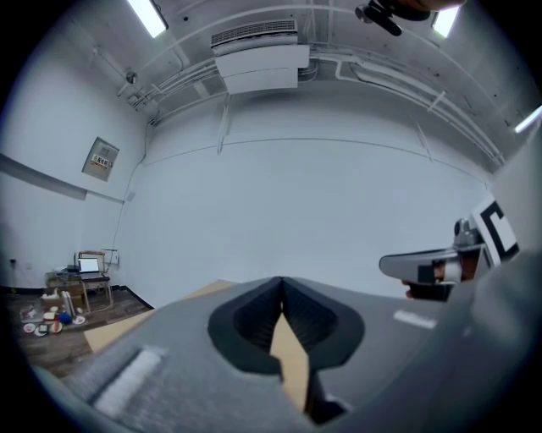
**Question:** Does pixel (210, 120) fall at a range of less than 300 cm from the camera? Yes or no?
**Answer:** Yes.

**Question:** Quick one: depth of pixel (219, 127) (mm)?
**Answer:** 1226 mm.

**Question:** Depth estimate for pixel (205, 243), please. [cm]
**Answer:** Somewhere near 100.3 cm.

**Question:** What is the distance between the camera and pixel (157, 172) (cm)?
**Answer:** About 123.5 cm from the camera.

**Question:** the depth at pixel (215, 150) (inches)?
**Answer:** Depth: 45.8 in.

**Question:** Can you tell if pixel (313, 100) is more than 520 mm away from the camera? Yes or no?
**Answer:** Yes.

